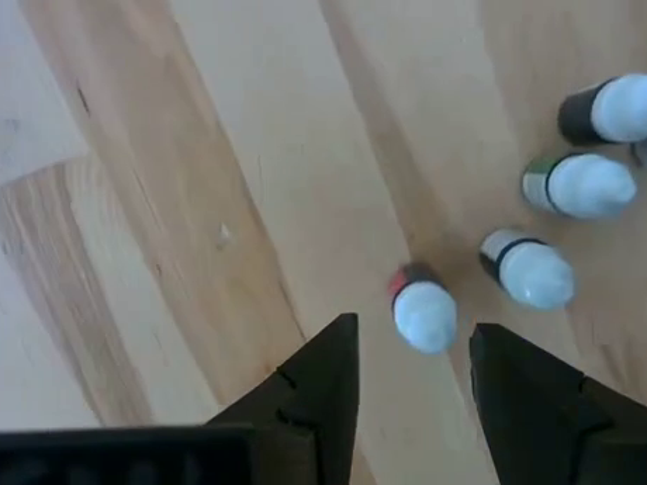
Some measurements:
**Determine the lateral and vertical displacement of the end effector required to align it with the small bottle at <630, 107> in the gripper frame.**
Right 0.053 m and up 0.052 m

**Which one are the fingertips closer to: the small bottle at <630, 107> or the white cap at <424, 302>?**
The white cap

